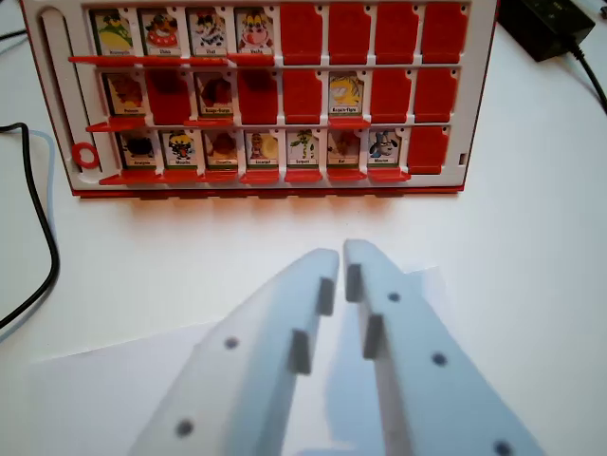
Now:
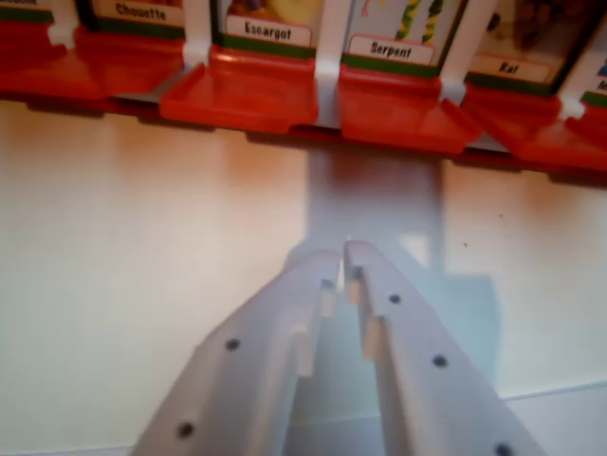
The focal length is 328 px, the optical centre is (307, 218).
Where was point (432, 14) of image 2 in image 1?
[311, 149]
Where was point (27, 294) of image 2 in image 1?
[182, 261]
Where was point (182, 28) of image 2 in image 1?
[236, 164]
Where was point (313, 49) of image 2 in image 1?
[277, 164]
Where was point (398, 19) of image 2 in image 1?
[302, 152]
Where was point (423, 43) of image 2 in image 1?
[311, 158]
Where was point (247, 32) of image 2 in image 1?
[256, 163]
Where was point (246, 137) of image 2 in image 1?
[258, 197]
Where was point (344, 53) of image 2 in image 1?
[287, 164]
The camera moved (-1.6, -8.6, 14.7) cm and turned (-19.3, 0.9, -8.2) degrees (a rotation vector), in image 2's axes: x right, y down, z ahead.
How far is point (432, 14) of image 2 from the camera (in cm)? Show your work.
Match in image 1: (311, 149)
Lens distortion: small
Without the rotation = (311, 149) rotated by (19.3, -0.9, 8.2) degrees = (326, 21)
Shift in x = 326 - 432 = -106 px
Pixels from centre = 326 - 307 = 19 px
Depth = (focal length · move right - pixels from centre · move ahead) / shift = (328 · (-1.6) - 19 · 14.7) / (-106) = (-524.8 - 279.3) / (-106) = -804.1 / (-106) = 7.6 cm
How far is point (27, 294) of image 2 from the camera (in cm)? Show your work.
Match in image 1: (182, 261)
Lens distortion: small
Without the rotation = (182, 261) rotated by (19.3, -0.9, 8.2) degrees = (176, 130)
Shift in y = 130 - 294 = -164 px
Pixels from centre = 130 - 218 = -88 px
Depth = (focal length · move down - pixels from centre · move ahead) / shift = (328 · (-8.6) - (-88) · 14.7) / (-164) = (-2820.8 - (-1293.6)) / (-164) = -1527.2 / (-164) = 9.3 cm
